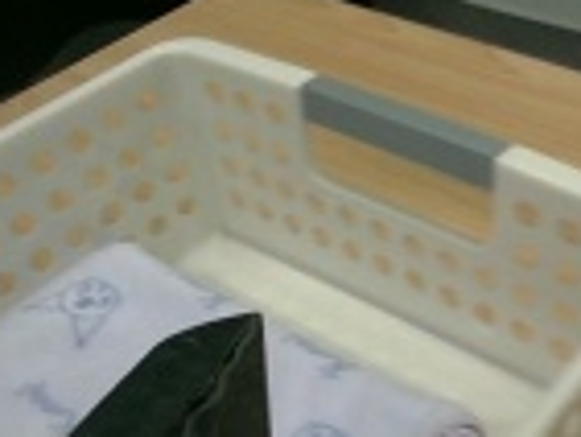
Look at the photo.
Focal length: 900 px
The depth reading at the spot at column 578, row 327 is 10 inches.
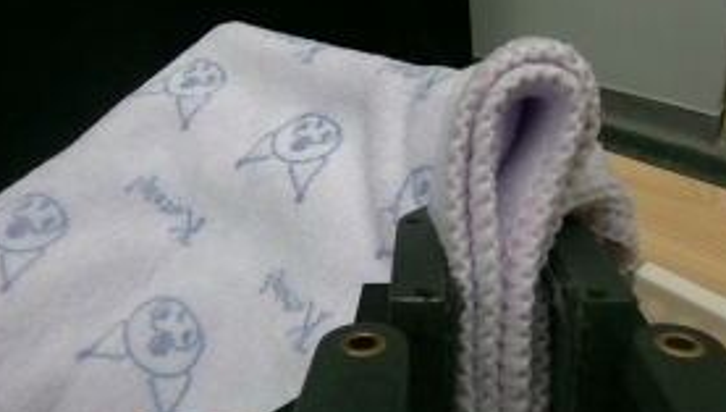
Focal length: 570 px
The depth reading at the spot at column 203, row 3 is 42 inches.
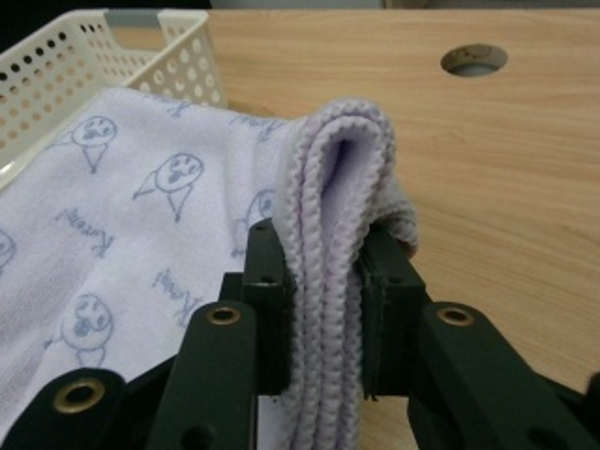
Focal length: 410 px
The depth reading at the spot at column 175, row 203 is 5 inches.
